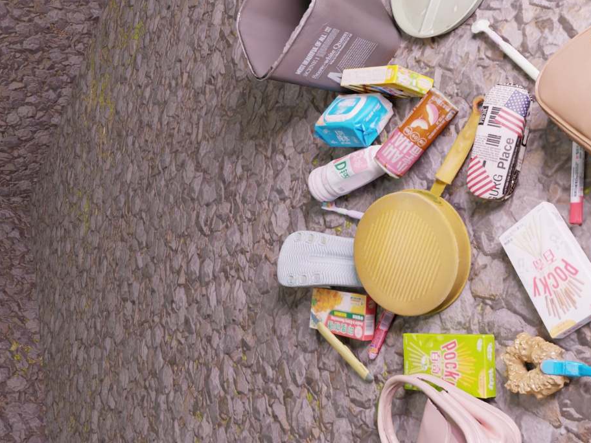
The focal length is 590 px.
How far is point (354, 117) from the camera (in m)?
1.020
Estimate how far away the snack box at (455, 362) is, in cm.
87.3
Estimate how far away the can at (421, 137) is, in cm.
93.4
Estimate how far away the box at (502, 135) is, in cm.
82.0
